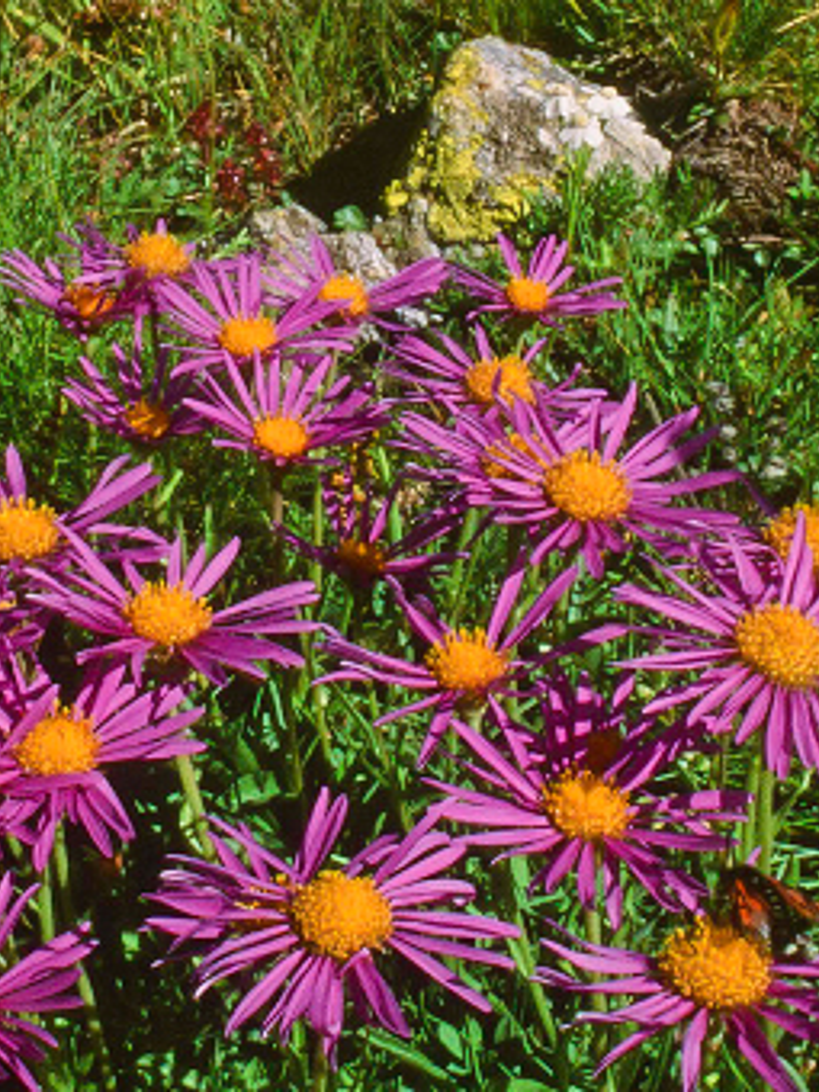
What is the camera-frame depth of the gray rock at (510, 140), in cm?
77.5
